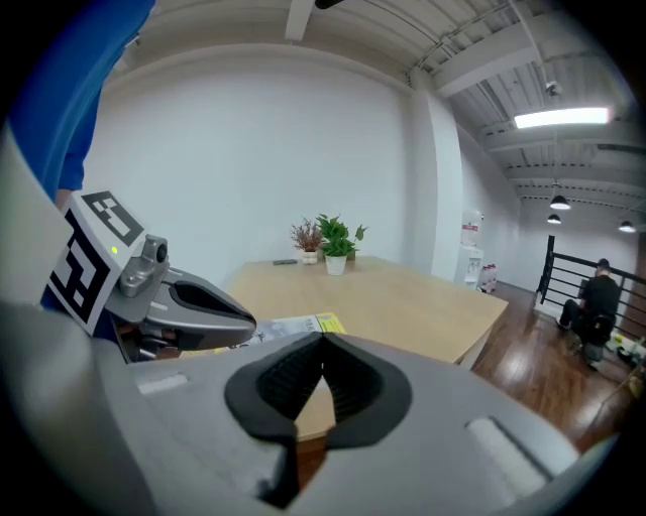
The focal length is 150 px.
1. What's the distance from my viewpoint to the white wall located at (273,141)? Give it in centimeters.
90.0
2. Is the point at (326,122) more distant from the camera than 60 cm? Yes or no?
yes
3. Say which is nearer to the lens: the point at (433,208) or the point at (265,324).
point at (265,324)
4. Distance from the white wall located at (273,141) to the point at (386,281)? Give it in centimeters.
116.5
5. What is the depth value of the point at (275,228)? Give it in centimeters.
103.1
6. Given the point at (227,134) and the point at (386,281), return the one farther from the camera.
point at (227,134)
